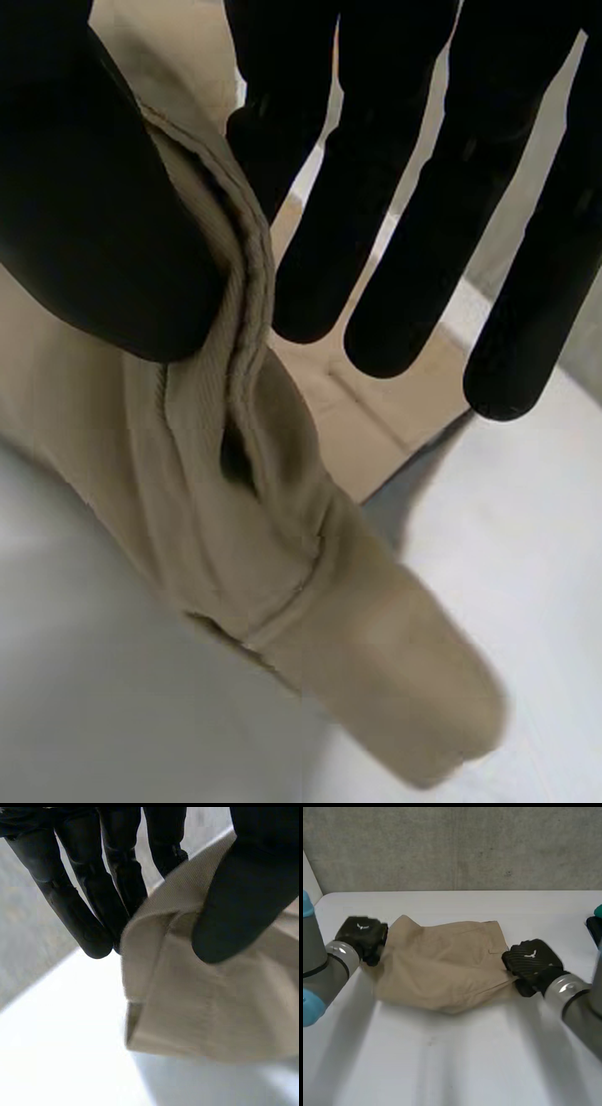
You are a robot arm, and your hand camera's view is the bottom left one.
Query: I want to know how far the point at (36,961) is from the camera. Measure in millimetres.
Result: 586
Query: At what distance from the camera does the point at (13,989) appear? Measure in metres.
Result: 0.585
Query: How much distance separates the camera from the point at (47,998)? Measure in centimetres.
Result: 49.7
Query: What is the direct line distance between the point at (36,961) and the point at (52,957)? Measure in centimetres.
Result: 3.7
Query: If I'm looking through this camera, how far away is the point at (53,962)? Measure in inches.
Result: 23.7
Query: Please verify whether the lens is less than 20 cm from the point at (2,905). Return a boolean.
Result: false
